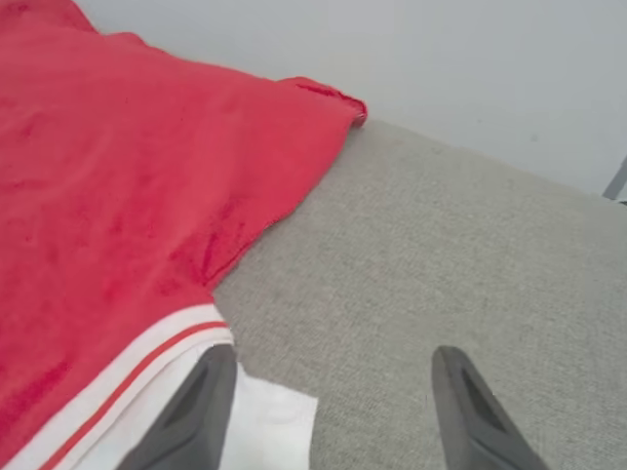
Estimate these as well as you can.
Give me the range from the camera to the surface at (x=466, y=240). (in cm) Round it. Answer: 29 centimetres.
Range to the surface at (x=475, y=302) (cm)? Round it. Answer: 25 centimetres.
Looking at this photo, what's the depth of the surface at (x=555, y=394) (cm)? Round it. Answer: 21 centimetres.
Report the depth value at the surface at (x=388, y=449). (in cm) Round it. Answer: 18 centimetres.
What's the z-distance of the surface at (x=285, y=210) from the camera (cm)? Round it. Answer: 27 centimetres.
